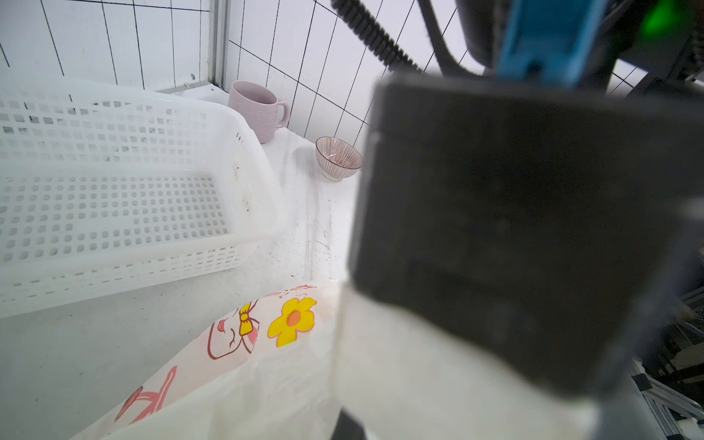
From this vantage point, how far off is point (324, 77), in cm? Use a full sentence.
Seen from the camera, point (324, 77) lies at a depth of 62.3 cm.
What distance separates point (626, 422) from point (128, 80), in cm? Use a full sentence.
Point (626, 422) and point (128, 80) are 113.3 cm apart.
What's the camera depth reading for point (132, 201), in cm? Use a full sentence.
The range from the camera to point (132, 201) is 33.5 cm.
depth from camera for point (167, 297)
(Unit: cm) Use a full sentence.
The distance between the lens and point (167, 297) is 28.2 cm.
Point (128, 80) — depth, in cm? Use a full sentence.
The camera depth at point (128, 80) is 47.3 cm.
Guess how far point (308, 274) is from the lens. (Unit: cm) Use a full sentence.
The depth of point (308, 274) is 38.3 cm.
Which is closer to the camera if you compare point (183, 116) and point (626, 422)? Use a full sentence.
For point (183, 116) versus point (626, 422), closer to the camera is point (183, 116).
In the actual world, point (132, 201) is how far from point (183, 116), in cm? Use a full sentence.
A straight line from point (132, 201) to point (183, 116) would be 13.6 cm long.
